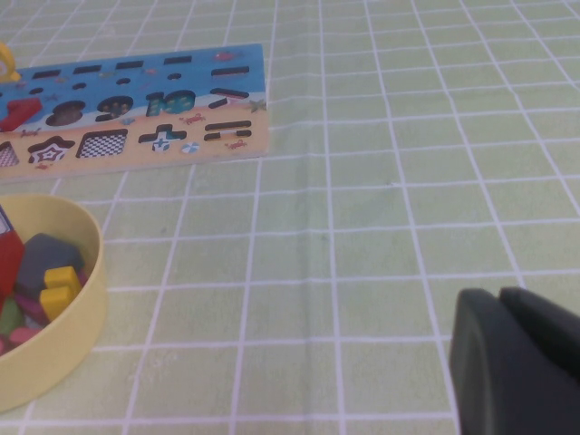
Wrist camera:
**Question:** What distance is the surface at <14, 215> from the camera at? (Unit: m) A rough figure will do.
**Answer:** Looks like 0.33 m.

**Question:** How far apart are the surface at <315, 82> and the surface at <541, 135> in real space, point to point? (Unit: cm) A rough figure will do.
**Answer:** Estimated: 19 cm.

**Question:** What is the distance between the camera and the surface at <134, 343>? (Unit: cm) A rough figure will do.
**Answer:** That's 29 cm.

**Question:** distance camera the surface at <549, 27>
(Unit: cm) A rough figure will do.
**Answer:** It's about 50 cm away.

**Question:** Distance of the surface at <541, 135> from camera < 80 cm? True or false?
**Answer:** True.

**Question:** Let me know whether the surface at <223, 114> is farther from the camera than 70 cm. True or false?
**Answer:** False.

